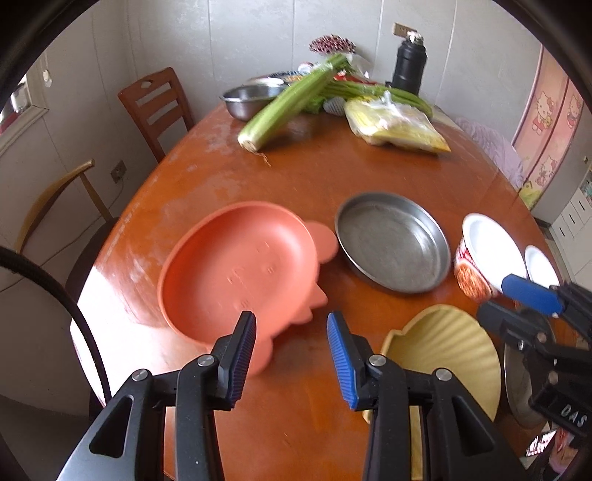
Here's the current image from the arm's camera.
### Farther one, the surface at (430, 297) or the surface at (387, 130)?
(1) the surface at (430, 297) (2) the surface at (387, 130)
(2)

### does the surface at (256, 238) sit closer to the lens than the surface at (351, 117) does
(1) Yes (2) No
(1)

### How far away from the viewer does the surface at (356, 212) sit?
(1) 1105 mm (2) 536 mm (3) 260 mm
(3)

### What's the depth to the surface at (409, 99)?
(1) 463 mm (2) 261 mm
(1)

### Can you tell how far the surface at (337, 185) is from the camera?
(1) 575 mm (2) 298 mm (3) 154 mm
(2)

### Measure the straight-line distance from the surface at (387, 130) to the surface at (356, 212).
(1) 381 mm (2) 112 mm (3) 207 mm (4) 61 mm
(3)

